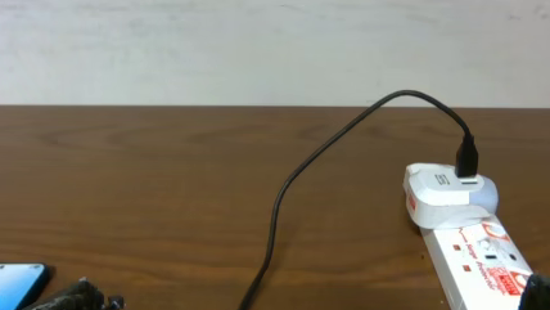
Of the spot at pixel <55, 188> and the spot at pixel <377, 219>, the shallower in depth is the spot at pixel <377, 219>.
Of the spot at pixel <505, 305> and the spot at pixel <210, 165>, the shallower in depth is the spot at pixel <505, 305>.
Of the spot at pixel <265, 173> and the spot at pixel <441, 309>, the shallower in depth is the spot at pixel <441, 309>.
